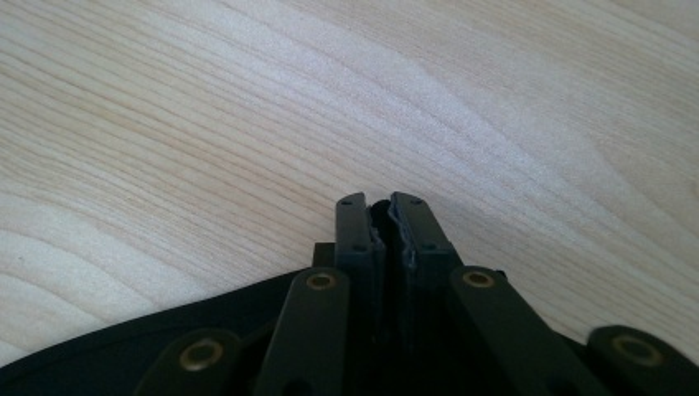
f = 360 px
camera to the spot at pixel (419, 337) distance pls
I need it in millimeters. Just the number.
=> 80
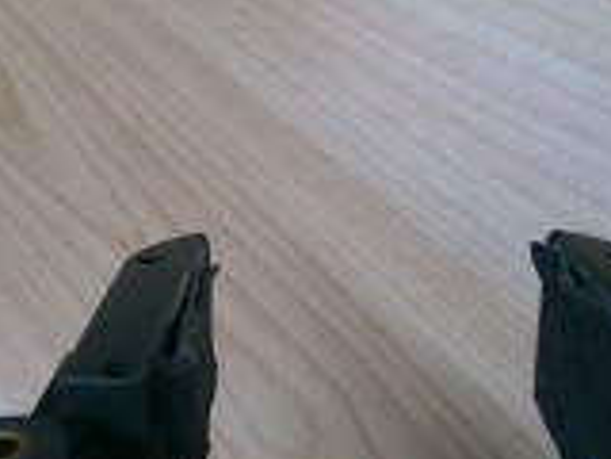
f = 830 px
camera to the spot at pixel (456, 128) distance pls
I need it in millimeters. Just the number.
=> 155
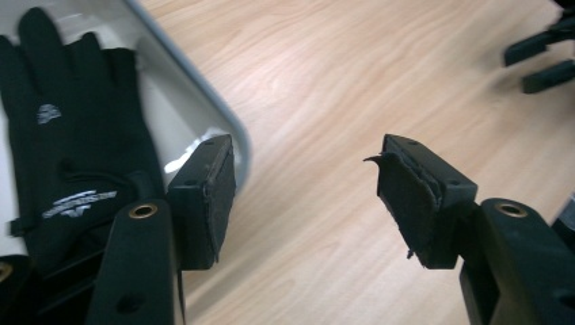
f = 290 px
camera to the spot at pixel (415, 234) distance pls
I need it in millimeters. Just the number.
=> 84
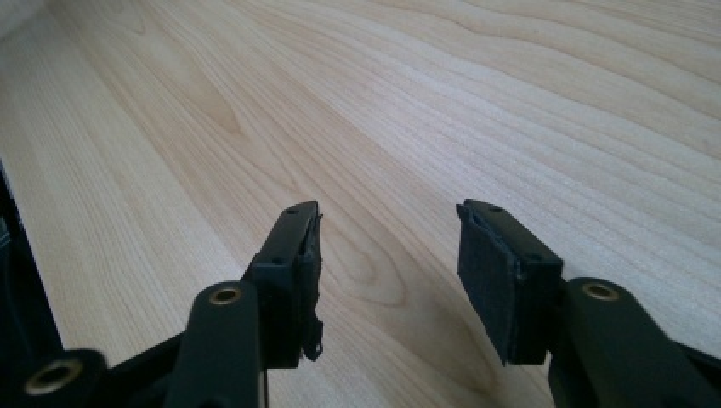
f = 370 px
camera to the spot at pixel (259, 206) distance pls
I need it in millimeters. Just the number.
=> 159
